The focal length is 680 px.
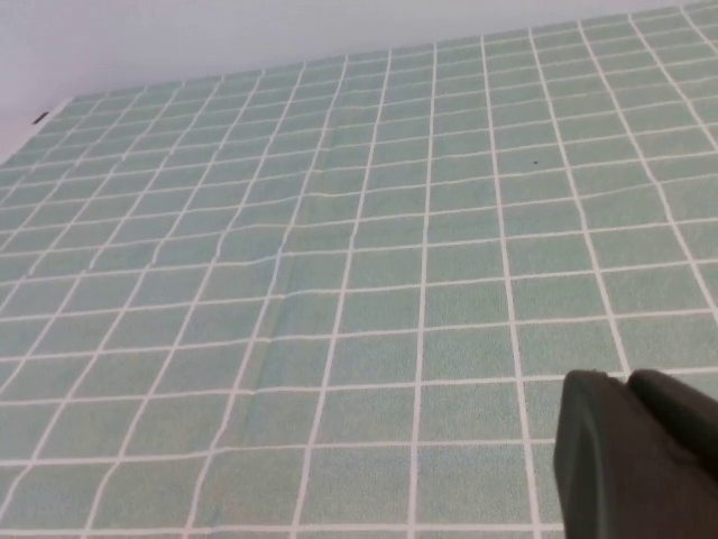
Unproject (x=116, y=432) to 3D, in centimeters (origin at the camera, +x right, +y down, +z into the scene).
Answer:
(-12.3, 7.9, 35.3)

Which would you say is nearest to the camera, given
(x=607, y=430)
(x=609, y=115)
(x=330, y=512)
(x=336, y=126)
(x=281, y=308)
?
(x=607, y=430)

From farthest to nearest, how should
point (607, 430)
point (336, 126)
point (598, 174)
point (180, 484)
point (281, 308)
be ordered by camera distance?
point (336, 126), point (598, 174), point (281, 308), point (180, 484), point (607, 430)

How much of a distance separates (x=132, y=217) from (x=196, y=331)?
18.9cm

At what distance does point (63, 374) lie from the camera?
40.3cm

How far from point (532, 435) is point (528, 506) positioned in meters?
0.04

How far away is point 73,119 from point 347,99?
348mm

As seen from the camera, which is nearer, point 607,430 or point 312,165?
point 607,430

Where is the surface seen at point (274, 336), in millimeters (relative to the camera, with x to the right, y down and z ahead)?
(-46, 33, 390)

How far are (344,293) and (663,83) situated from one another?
1.115 ft

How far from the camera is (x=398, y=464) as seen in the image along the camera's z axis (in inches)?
11.78

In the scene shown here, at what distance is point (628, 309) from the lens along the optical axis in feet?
1.15

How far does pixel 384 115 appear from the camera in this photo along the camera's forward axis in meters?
0.62

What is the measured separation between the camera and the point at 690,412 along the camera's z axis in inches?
3.67

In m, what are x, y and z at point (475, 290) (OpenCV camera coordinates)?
(0.069, 0.006, 0.388)

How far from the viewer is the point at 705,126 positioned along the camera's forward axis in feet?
1.60

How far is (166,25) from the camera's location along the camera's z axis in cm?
78.7

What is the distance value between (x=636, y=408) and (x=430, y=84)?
600 mm

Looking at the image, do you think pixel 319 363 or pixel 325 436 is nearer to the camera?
pixel 325 436

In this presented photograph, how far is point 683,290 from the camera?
35.4 centimetres

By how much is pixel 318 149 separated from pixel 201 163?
112mm

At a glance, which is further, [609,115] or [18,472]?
[609,115]

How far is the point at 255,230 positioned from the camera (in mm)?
495
